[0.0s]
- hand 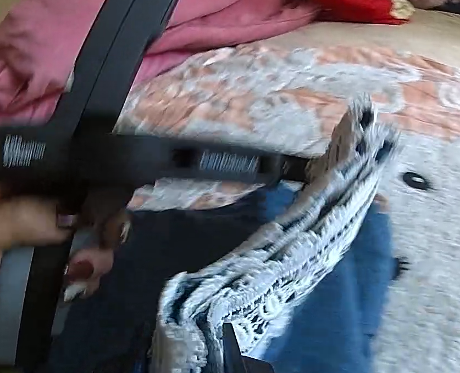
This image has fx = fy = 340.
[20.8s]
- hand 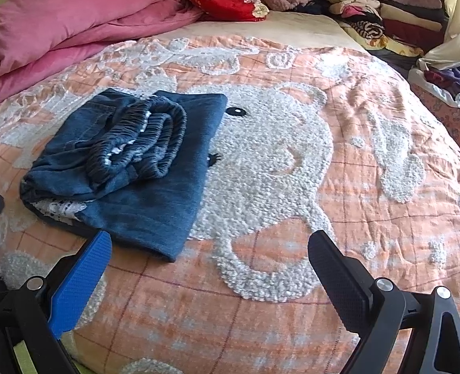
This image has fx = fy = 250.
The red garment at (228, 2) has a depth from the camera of 85.5 cm.
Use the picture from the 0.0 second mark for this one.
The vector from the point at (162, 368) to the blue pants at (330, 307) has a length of 12.3 cm.
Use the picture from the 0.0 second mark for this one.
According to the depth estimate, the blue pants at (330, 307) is 17.7 cm from the camera.
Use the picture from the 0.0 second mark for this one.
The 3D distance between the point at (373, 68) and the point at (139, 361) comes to 58.5 cm.
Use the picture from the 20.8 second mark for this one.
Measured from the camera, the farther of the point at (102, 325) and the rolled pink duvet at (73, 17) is the rolled pink duvet at (73, 17).
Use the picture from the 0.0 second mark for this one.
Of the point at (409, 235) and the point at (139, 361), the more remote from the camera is the point at (409, 235).
